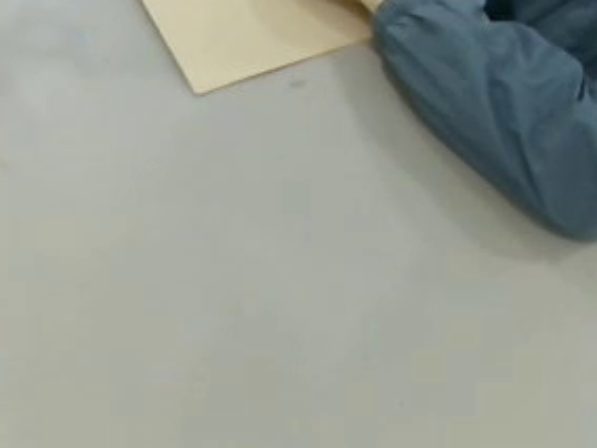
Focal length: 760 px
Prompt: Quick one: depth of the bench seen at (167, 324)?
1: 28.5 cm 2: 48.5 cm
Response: 2

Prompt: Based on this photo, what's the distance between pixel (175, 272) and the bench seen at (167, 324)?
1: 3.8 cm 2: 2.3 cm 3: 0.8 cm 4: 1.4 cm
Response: 1

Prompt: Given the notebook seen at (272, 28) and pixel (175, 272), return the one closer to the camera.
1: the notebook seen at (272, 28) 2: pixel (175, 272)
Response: 2

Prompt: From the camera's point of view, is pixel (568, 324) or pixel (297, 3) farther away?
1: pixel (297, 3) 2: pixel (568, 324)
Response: 1

